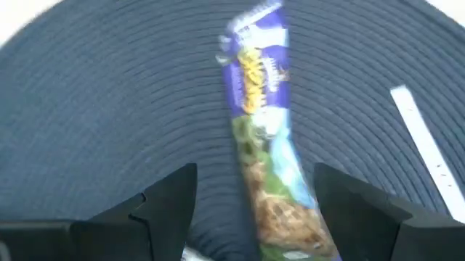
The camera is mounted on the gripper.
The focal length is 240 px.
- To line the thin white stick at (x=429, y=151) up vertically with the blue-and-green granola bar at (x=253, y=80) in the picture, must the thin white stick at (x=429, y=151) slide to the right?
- No
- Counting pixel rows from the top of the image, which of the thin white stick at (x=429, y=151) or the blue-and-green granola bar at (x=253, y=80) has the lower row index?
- The blue-and-green granola bar
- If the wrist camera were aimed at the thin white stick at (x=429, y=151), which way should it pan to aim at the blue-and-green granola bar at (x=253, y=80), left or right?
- Left
